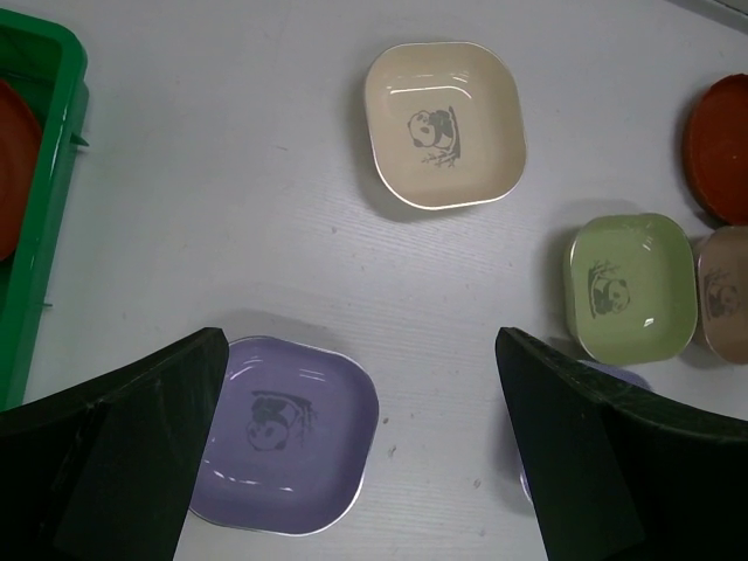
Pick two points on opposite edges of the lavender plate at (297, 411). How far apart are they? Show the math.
Physical span ≈ 14.3 cm
Edges: (266, 530), (313, 347)
Span in pixels = √((313 − 266)² + (530 − 347)²) = 189 px
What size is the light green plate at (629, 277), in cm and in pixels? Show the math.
Physical span ≈ 14.6 cm
Edges: (626, 215), (635, 363)
Span in pixels = √((635 − 626)² + (363 − 215)²) = 148 px
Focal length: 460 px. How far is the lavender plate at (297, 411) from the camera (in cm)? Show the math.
Depth = focal length × physical span ÷ span in pixels = 460 × 14.3 ÷ 189 = 34.8 cm
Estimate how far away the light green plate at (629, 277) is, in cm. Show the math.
Depth = focal length × physical span ÷ span in pixels = 460 × 14.6 ÷ 148 = 45.4 cm
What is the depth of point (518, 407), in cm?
13.1
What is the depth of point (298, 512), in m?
0.367
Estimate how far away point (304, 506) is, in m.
0.371
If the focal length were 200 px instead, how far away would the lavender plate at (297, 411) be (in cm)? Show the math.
Depth = focal length × physical span ÷ span in pixels = 200 × 14.3 ÷ 189 = 15.1 cm
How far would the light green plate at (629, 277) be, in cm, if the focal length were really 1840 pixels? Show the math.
Depth = focal length × physical span ÷ span in pixels = 1840 × 14.6 ÷ 148 = 181.5 cm
